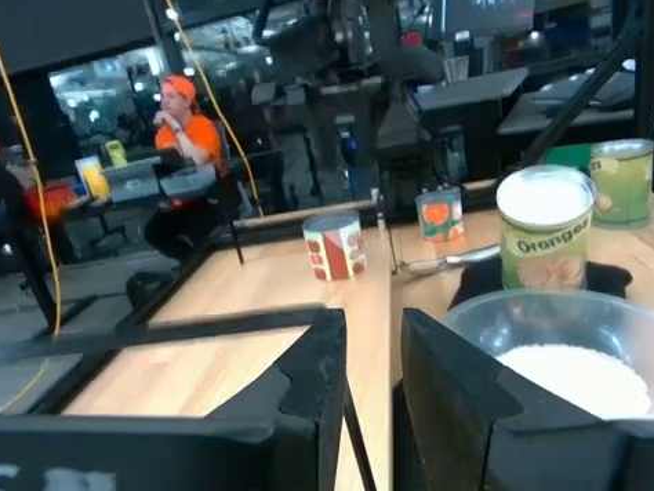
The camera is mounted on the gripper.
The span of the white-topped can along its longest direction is 9.6 centimetres.
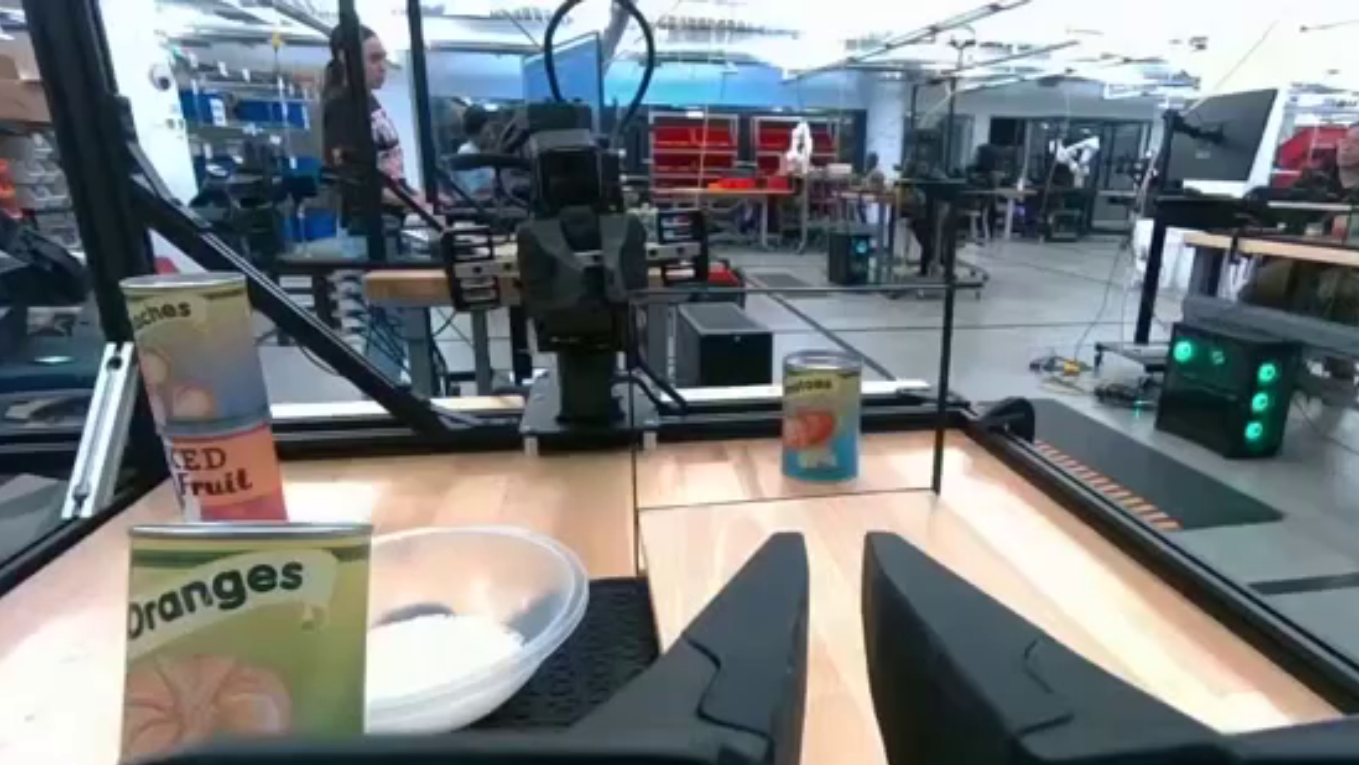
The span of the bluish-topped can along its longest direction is 10.9 centimetres.
